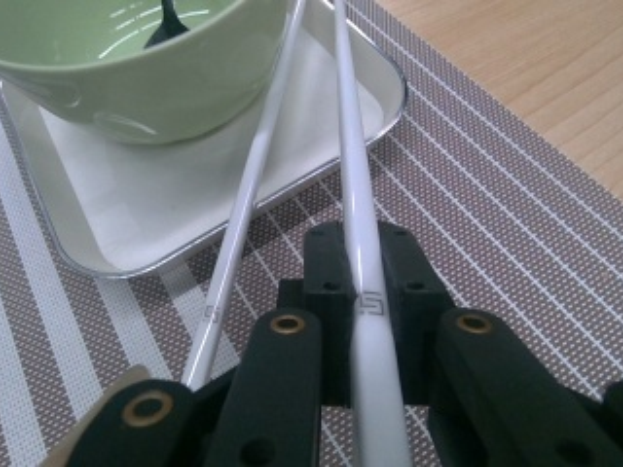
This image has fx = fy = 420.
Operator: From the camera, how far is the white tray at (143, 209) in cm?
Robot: 17.5
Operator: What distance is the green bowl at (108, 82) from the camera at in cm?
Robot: 12.5
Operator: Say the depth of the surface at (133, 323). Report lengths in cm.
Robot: 15.5
